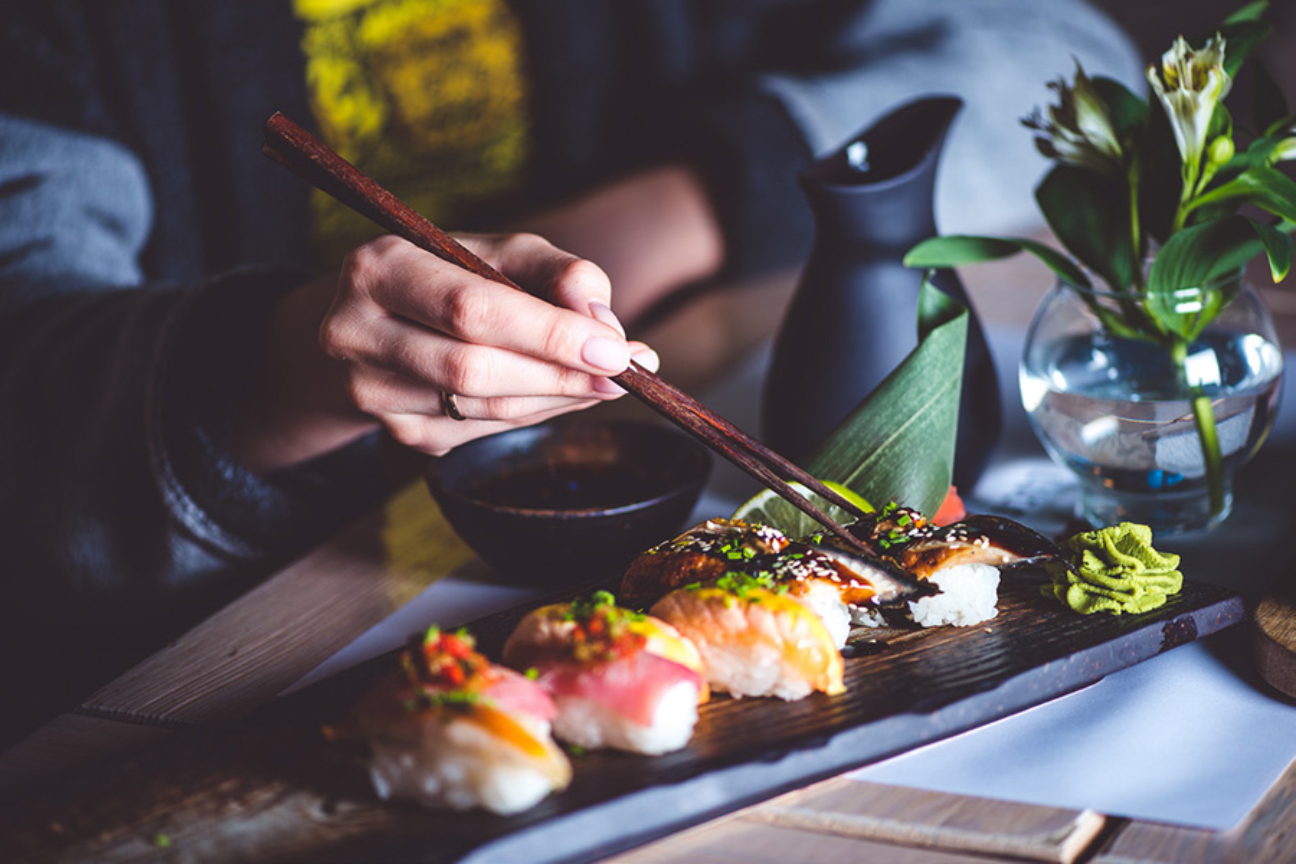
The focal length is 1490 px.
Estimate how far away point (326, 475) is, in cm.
58.1
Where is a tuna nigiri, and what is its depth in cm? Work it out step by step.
Position in the image: (458, 730)
Endpoints: (363, 699), (570, 771)
Apparent size = √((570 - 363)² + (771 - 699)²) = 219 px
Real size ≈ 5.4 cm
Distance = focal length · real size / apparent size = 1490 · 5.4 / 219 = 36.7 cm
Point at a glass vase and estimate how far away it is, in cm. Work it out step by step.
Position in the image: (1152, 399)
Endpoints: (1020, 379), (1273, 416)
Apparent size = √((1273 - 1020)² + (416 - 379)²) = 256 px
Real size ≈ 8.5 cm
Distance = focal length · real size / apparent size = 1490 · 8.5 / 256 = 49.5 cm
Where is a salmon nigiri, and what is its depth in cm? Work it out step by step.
Position in the image: (755, 638)
Endpoints: (667, 595), (844, 686)
Apparent size = √((844 - 667)² + (686 - 595)²) = 199 px
Real size ≈ 5.4 cm
Distance = focal length · real size / apparent size = 1490 · 5.4 / 199 = 40.4 cm
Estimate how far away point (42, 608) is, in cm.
57.2
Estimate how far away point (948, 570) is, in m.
0.432
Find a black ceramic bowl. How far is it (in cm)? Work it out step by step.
Position in the image: (570, 494)
Endpoints: (441, 509), (706, 480)
Apparent size = √((706 - 441)² + (509 - 480)²) = 267 px
Real size ≈ 8.9 cm
Distance = focal length · real size / apparent size = 1490 · 8.9 / 267 = 49.7 cm
